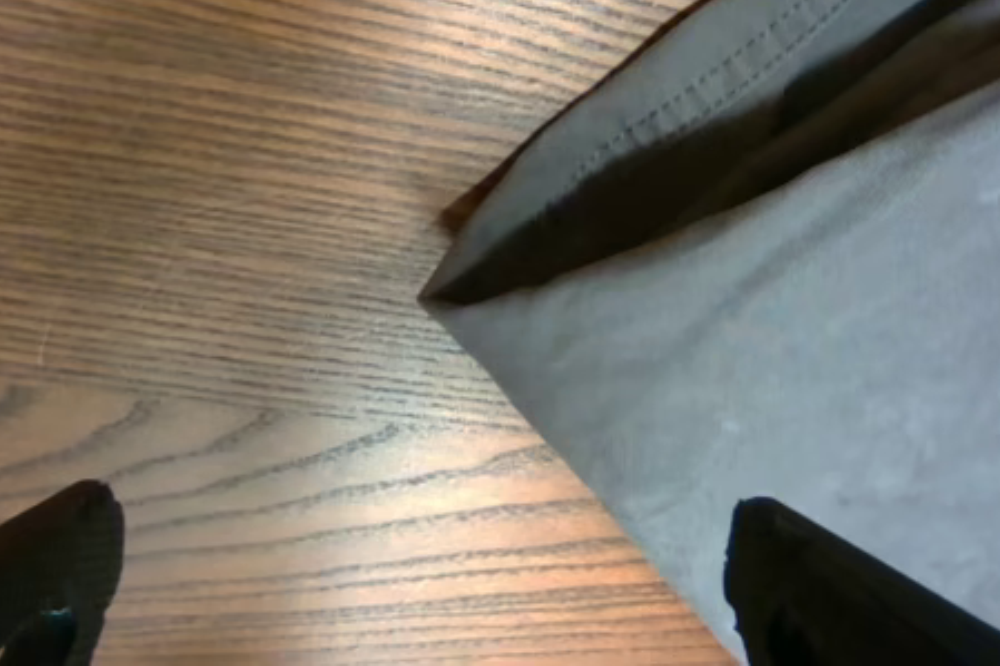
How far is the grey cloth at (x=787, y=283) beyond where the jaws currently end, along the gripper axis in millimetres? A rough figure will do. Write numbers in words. ninety-seven millimetres
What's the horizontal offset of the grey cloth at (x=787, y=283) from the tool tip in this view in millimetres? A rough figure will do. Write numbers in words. ninety-four millimetres to the right
